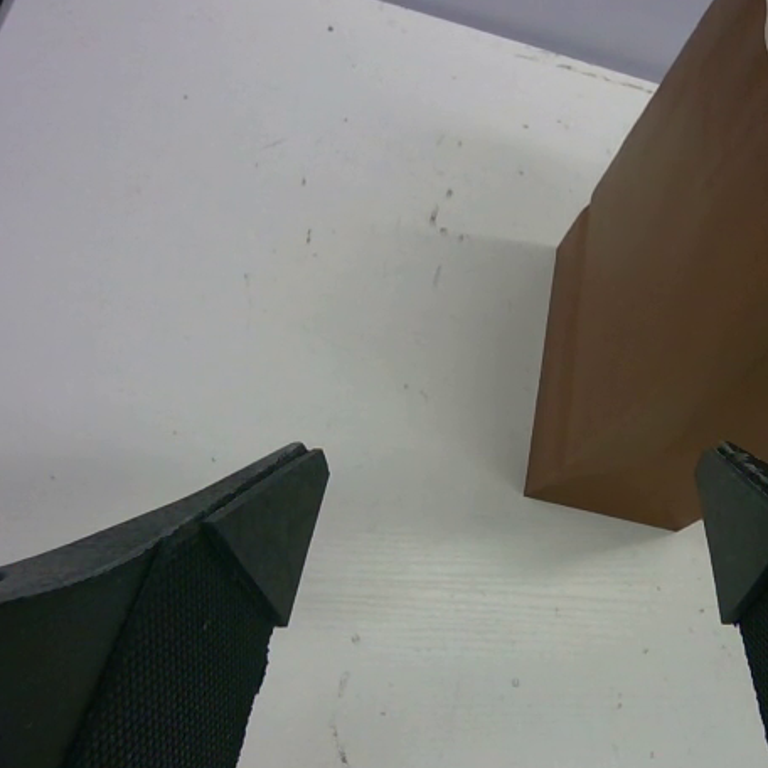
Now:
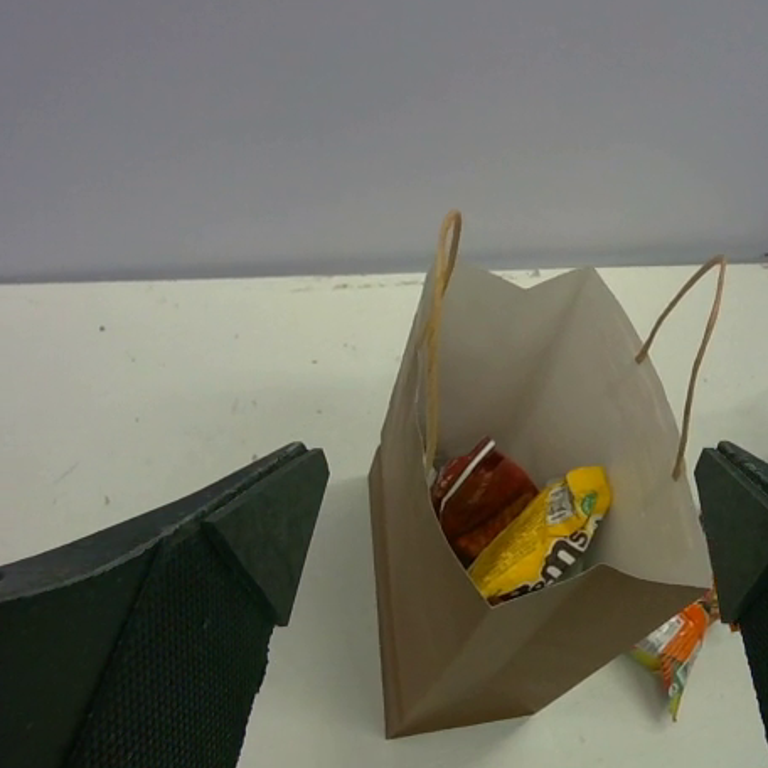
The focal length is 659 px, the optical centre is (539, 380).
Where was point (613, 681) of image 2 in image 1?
hidden
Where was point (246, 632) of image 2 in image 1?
on the gripper
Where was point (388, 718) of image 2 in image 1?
[533, 472]
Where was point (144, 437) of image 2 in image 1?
[349, 137]
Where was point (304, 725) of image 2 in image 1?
[446, 450]
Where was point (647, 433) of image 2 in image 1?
out of view
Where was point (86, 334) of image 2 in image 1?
[315, 29]
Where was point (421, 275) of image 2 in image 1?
[648, 83]
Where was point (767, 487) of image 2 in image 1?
on the gripper
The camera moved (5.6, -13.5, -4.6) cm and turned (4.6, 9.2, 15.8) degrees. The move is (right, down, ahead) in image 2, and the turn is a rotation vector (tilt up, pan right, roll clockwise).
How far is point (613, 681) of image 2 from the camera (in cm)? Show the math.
In image 1: hidden, so can't triangulate
Estimated depth: about 53.3 cm
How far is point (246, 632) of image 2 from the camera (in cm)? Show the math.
In image 1: it moves with the camera, so can't triangulate
Estimated depth: about 11.5 cm
